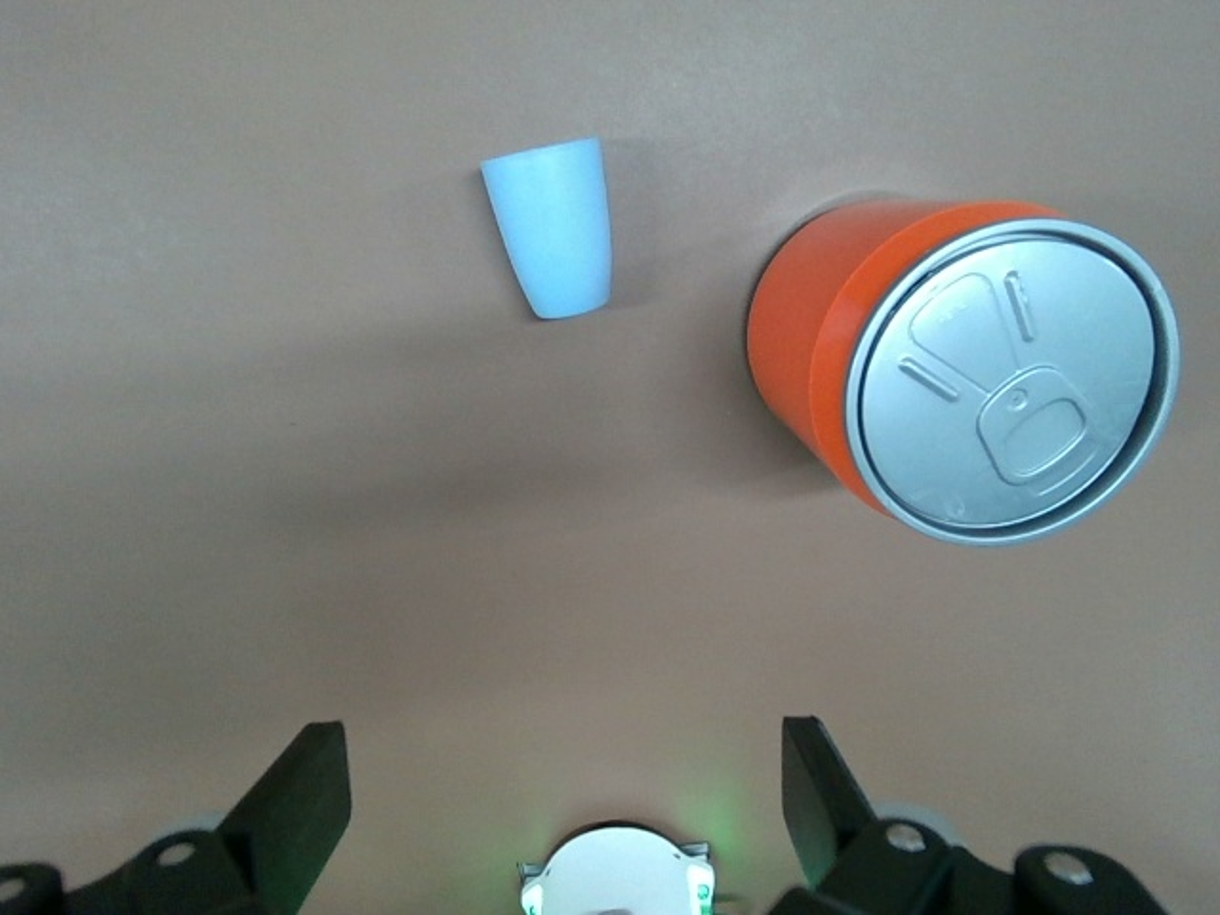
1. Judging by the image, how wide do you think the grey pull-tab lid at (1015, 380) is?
about 163 millimeters
